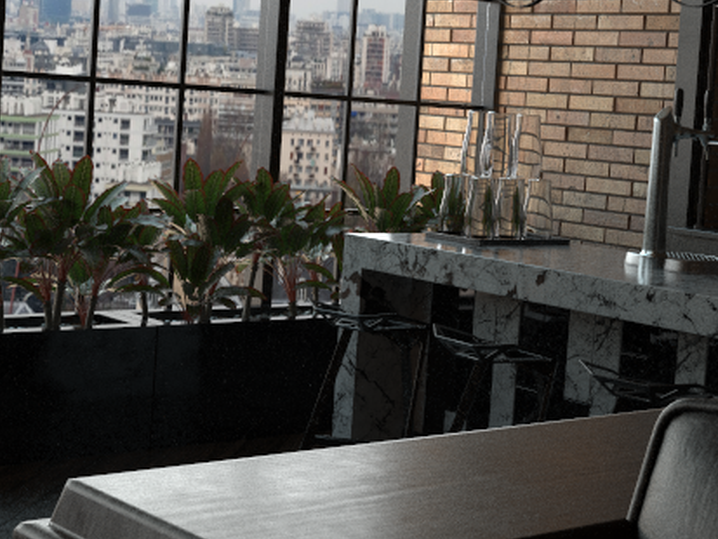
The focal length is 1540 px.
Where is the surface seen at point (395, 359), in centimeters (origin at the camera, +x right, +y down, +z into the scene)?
(12, 29, 503)

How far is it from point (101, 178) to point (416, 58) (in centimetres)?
164

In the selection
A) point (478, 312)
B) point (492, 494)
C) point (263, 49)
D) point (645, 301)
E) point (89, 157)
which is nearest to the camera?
point (492, 494)

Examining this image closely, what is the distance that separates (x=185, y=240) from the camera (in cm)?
592

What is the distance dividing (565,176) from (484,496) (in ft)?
20.8

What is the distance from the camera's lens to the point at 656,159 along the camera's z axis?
14.3 feet

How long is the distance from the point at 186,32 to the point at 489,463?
5754 mm

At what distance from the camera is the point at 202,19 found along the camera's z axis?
6368 mm

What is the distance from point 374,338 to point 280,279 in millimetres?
1835

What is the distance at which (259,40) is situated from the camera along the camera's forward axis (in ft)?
21.5

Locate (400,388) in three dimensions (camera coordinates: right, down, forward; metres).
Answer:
(0.14, 0.39, 5.06)

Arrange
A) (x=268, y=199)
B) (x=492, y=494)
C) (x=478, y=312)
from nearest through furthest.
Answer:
(x=492, y=494) → (x=478, y=312) → (x=268, y=199)

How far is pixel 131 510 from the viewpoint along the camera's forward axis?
0.61 metres

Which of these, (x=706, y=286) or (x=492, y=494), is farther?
(x=706, y=286)

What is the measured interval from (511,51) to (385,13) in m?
0.66

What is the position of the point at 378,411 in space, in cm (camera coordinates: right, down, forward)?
(6, 45, 502)

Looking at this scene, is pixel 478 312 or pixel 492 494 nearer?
pixel 492 494

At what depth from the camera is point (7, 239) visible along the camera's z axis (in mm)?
5518

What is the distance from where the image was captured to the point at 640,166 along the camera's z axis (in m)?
6.55

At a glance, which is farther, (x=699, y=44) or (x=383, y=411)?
(x=699, y=44)

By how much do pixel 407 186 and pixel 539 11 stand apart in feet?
3.33

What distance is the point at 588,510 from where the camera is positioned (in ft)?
2.08

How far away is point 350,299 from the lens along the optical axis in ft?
16.3
